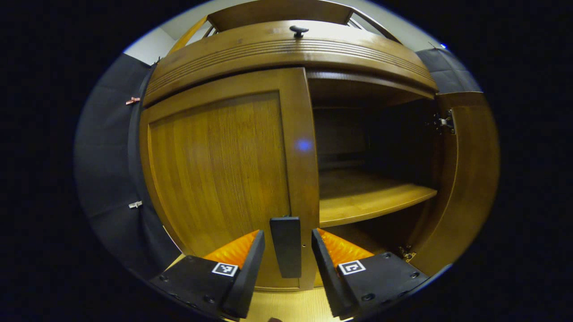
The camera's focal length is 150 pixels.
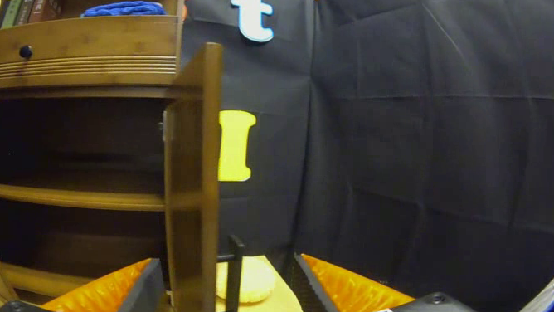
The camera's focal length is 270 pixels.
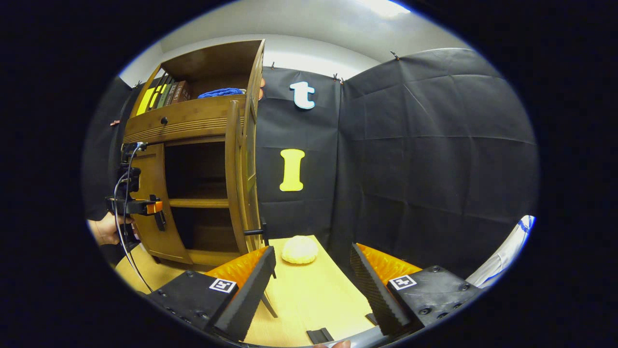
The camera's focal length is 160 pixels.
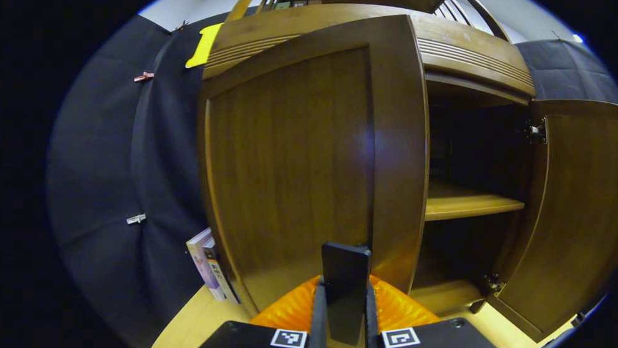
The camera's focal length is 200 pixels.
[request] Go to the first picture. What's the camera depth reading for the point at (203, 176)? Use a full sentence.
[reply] The depth at the point at (203, 176) is 0.163 m.
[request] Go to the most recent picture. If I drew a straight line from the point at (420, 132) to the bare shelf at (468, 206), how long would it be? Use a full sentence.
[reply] The distance from the point at (420, 132) to the bare shelf at (468, 206) is 0.251 m.
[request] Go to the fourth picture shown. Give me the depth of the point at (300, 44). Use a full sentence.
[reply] The point at (300, 44) lies at roughly 0.141 m from the camera.
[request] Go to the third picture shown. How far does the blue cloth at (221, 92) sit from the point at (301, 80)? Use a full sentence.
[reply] As the crow flies, the point at (301, 80) to the blue cloth at (221, 92) is 0.846 m.
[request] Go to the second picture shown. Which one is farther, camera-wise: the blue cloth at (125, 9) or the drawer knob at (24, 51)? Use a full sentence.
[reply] When the blue cloth at (125, 9) and the drawer knob at (24, 51) are compared by camera distance, the farther is the blue cloth.
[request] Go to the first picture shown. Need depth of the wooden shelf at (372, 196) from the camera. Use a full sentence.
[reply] The wooden shelf at (372, 196) lies at roughly 0.222 m from the camera.
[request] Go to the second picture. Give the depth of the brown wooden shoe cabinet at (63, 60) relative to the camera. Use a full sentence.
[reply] The estimated depth of the brown wooden shoe cabinet at (63, 60) from the camera is 0.316 m.
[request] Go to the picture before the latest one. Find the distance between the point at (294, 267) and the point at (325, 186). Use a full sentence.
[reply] The point at (294, 267) and the point at (325, 186) sit about 0.752 m from each other.
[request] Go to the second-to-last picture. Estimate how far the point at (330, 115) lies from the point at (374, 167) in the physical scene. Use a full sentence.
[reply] The point at (374, 167) and the point at (330, 115) sit about 0.605 m from each other.
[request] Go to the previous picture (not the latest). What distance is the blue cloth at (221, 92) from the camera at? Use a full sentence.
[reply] The camera sees the blue cloth at (221, 92) at a depth of 0.430 m.
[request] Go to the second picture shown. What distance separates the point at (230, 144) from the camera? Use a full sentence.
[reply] The distance from the camera to the point at (230, 144) is 1.090 m.
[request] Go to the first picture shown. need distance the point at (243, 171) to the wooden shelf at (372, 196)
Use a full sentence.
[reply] Measured in 3D, the distance from the point at (243, 171) to the wooden shelf at (372, 196) is 0.224 m.
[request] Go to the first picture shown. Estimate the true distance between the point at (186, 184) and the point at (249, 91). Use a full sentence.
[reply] The point at (249, 91) lies at a distance from the point at (186, 184) of about 0.164 m.
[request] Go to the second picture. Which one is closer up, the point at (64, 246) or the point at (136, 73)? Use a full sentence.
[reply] Comparing how far the point at (64, 246) and the point at (136, 73) are from the camera, the nearer is the point at (136, 73).
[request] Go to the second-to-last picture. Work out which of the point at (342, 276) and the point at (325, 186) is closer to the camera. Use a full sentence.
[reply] Comparing the point at (342, 276) and the point at (325, 186), the smaller distance from the camera belongs to the point at (342, 276).
